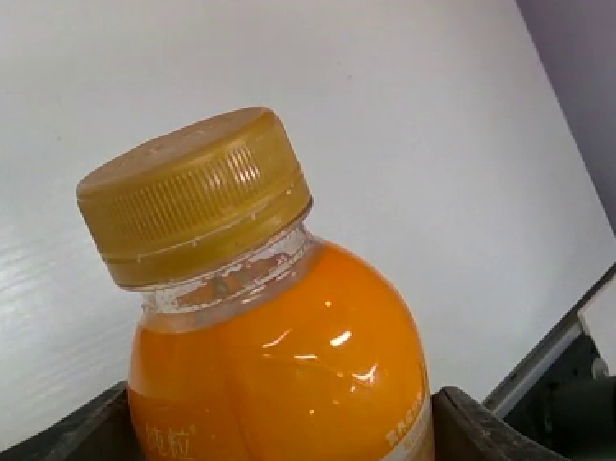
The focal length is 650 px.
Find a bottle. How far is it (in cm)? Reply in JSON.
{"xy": [278, 392], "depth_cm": 10.7}
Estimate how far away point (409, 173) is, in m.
0.446
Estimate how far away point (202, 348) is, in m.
0.109
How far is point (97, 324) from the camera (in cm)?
28.0
